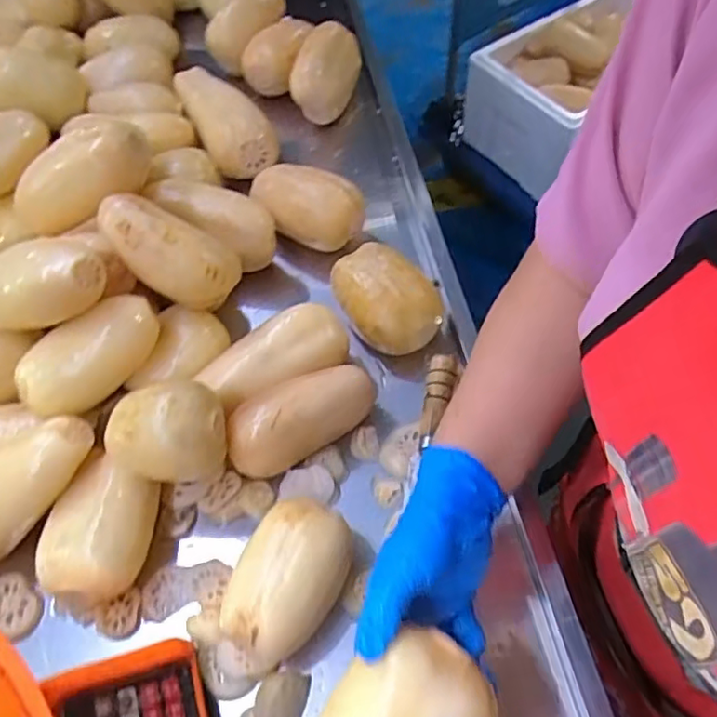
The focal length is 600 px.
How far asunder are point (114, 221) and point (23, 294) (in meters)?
0.096

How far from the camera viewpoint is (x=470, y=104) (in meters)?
1.708

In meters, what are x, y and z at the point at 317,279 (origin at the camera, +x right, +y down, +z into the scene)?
(-0.051, -0.098, 0.747)

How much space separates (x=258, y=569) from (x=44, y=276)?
28.2cm

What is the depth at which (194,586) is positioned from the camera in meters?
0.508

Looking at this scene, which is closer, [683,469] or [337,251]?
[683,469]

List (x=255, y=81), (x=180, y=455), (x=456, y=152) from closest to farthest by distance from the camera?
(x=180, y=455)
(x=255, y=81)
(x=456, y=152)

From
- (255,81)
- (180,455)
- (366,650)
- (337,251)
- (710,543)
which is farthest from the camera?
(255,81)

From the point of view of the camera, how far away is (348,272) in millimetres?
611

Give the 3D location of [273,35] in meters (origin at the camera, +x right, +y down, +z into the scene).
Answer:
(-0.119, -0.450, 0.852)

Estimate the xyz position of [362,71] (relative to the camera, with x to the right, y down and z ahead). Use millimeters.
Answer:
(5, -404, 859)

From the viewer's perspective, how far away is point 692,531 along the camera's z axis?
25.1cm

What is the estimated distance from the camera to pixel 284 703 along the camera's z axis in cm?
43.0

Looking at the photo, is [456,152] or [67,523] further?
[456,152]

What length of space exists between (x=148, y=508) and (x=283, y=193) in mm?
375

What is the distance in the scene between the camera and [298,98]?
820mm

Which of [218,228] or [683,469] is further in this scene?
[218,228]

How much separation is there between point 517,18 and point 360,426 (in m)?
1.520

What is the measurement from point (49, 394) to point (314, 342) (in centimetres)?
23.7

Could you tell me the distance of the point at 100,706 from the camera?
406 millimetres

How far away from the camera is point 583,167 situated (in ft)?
1.146

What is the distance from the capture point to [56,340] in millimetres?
508

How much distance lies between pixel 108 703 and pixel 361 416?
0.296 metres
